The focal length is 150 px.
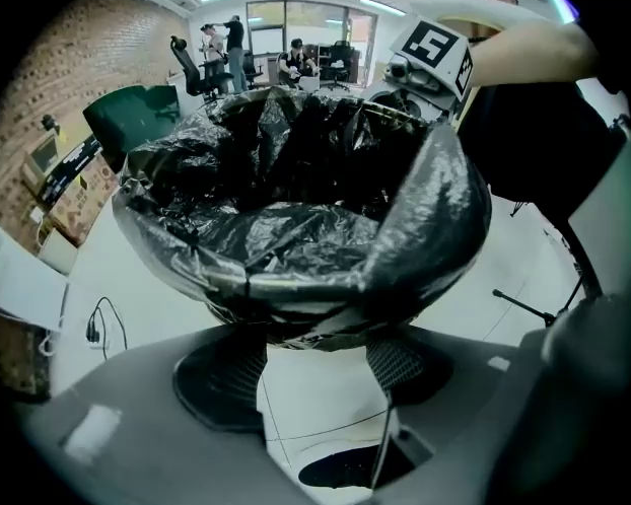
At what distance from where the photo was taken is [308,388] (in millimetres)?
237

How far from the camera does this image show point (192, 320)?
279 mm

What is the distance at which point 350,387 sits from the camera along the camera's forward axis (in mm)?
240

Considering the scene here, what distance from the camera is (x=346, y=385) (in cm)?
24.2

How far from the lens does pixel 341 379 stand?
0.248 m

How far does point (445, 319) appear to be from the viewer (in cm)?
30.3

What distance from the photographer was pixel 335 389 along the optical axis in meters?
0.238

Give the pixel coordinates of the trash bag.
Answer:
[292, 227]
